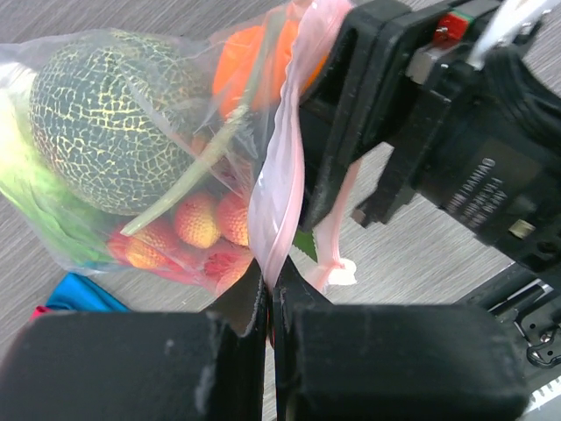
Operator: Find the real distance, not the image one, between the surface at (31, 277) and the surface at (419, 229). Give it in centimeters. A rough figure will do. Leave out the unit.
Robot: 41
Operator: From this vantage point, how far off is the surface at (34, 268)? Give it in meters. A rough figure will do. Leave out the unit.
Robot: 0.36
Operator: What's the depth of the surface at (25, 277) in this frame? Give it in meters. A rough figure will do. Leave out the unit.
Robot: 0.36
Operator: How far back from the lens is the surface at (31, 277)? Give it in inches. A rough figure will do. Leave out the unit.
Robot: 14
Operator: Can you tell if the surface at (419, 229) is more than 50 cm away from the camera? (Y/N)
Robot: N.
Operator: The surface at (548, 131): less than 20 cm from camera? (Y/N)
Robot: Y.
